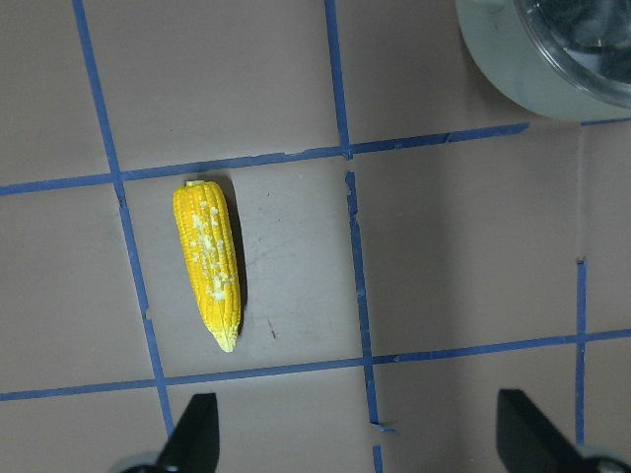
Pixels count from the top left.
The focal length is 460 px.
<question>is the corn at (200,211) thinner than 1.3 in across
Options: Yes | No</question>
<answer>No</answer>
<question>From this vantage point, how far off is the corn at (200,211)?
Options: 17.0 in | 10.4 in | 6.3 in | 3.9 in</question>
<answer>17.0 in</answer>
